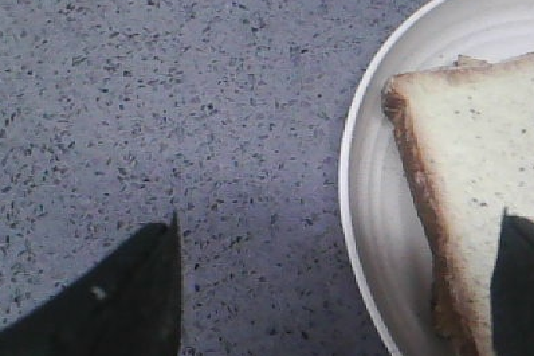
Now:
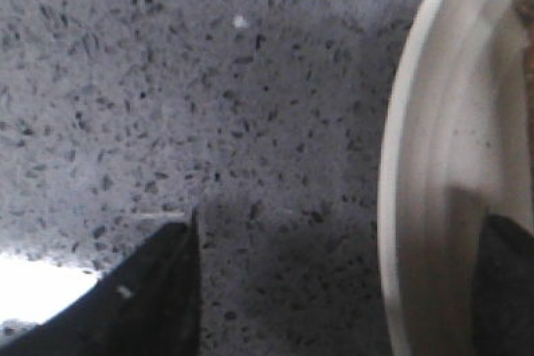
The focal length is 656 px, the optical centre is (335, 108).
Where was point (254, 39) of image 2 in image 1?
[268, 126]
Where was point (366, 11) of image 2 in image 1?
[331, 108]
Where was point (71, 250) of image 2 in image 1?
hidden
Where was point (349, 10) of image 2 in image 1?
[321, 108]
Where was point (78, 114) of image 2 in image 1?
[173, 171]
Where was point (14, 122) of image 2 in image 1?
[138, 176]
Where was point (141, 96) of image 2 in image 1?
[207, 159]
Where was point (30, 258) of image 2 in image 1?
hidden
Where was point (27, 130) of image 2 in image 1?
[146, 180]
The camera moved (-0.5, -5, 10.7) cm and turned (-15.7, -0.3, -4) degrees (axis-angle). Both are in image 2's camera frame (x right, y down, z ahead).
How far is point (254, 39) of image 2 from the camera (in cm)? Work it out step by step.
In image 1: (268, 126)
Lens distortion: small
Without the rotation = (268, 126) rotated by (15.7, 0.3, 4) degrees = (275, -62)
Disparity in y = -62 - 39 = -101 px
Pixels from centre = -62 - 108 = -170 px
Depth = (focal length * move down - pixels from centre * move ahead) / disparity = (656 * (-5) - (-170) * 10.7) / (-101) = (-3280 - (-1819)) / (-101) = -1461 / (-101) = 14.5 cm
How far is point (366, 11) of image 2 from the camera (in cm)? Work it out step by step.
In image 1: (331, 108)
Lens distortion: small
Without the rotation = (331, 108) rotated by (15.7, 0.3, 4) degrees = (341, -76)
Disparity in y = -76 - 11 = -87 px
Pixels from centre = -76 - 108 = -184 px
Depth = (focal length * move down - pixels from centre * move ahead) / disparity = (656 * (-5) - (-184) * 10.7) / (-87) = (-3280 - (-1968.8)) / (-87) = -1311.2 / (-87) = 15.1 cm
